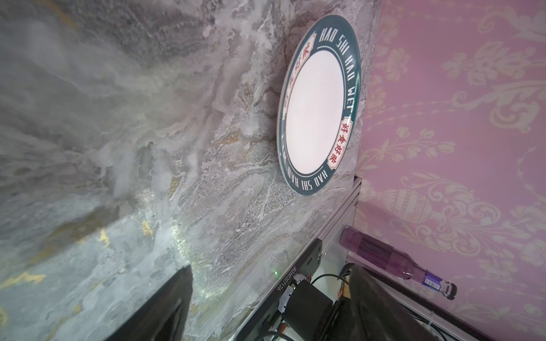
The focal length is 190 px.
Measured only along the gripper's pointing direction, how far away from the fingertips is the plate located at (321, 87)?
Approximately 180 mm.
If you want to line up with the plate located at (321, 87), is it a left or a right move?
Hmm, right.
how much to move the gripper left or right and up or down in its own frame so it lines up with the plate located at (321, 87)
Shift 60 mm right and 65 mm up.
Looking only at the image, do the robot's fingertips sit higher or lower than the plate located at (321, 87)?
The robot's fingertips are lower in the image.
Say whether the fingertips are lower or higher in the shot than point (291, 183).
In the shot, the fingertips appear lower than point (291, 183).
